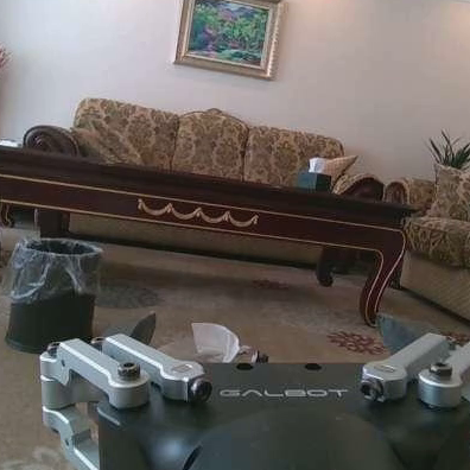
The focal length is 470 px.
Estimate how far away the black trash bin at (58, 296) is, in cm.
114.8
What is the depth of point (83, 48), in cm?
361.9
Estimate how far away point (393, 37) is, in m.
3.877
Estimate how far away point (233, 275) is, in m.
2.466
